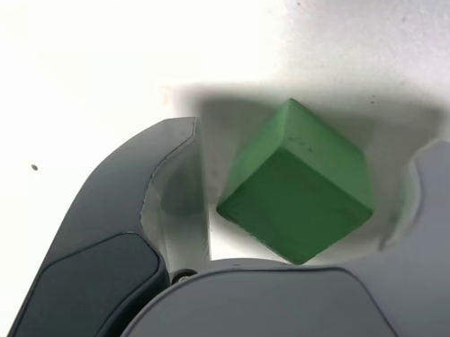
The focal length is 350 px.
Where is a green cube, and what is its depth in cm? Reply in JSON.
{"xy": [295, 184], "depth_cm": 11.6}
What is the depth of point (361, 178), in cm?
12.6
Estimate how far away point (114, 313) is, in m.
0.061
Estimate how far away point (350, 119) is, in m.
0.140
